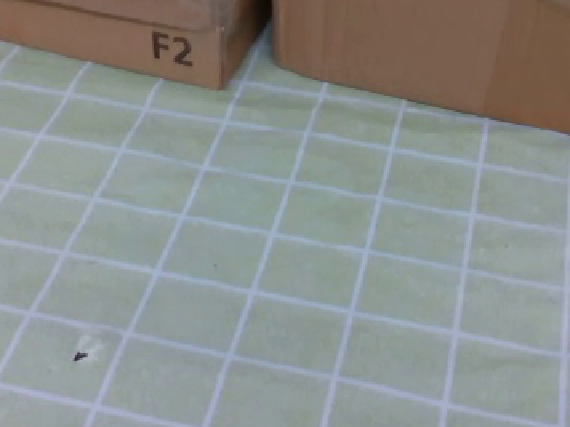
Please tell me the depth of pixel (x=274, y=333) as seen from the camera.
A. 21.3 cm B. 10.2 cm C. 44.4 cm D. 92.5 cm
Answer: C
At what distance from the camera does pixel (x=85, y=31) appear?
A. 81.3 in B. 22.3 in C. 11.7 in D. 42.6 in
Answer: B
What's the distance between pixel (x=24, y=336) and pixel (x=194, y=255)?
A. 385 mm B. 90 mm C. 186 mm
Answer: B
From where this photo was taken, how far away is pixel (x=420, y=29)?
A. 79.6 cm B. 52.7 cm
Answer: B
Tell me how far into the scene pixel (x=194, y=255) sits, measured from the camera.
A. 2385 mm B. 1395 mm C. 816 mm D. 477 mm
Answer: D
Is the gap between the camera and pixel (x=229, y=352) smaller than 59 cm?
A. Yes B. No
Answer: A
